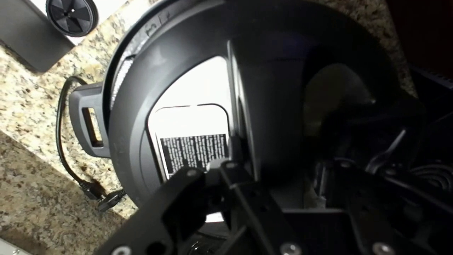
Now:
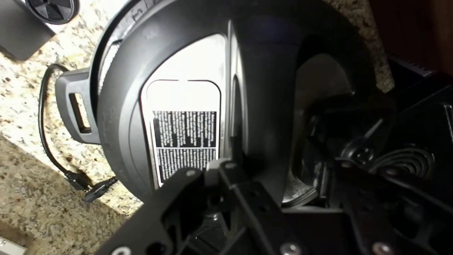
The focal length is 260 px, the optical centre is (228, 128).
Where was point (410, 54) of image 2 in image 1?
[432, 63]
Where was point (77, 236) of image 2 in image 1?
[89, 246]
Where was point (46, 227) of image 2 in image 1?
[59, 237]
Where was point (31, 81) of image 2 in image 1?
[49, 92]
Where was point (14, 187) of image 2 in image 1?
[30, 196]
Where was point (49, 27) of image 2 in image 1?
[69, 39]
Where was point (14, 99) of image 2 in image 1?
[33, 109]
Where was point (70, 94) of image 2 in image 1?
[83, 108]
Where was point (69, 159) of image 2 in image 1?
[84, 168]
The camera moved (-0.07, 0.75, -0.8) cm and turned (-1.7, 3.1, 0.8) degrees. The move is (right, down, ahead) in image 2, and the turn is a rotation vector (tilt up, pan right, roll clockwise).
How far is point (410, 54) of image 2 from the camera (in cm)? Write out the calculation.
In image 1: (432, 63)
Lens distortion: small
Corrected for the turn = (432, 63) rotated by (1.7, -3.1, -0.8) degrees = (411, 55)
Shift in x = 411 - 410 = 1 px, too small to triangulate
Depth ~ 128.5 cm
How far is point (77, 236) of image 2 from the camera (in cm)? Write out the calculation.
In image 1: (89, 246)
Lens distortion: small
Corrected for the turn = (89, 246) rotated by (1.7, -3.1, -0.8) degrees = (74, 242)
Shift in y = 242 - 236 = 6 px, too small to triangulate
Depth ~ 45.0 cm
